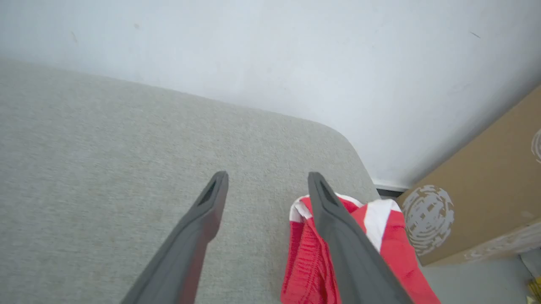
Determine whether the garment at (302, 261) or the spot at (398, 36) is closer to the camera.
The garment at (302, 261)
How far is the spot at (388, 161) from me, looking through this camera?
68.5 cm
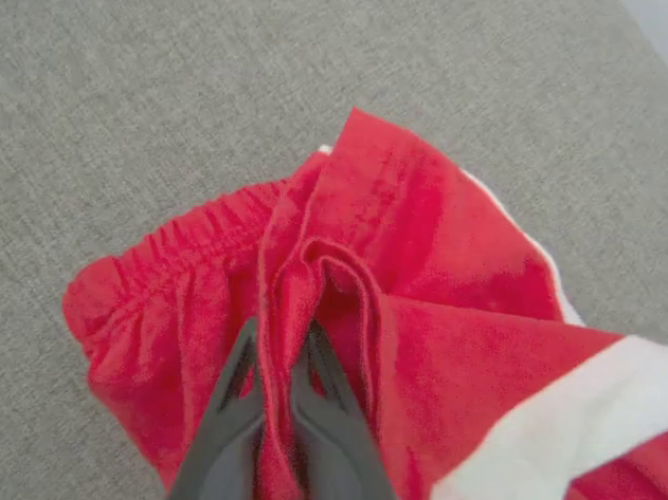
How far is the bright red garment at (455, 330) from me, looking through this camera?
10.8 cm
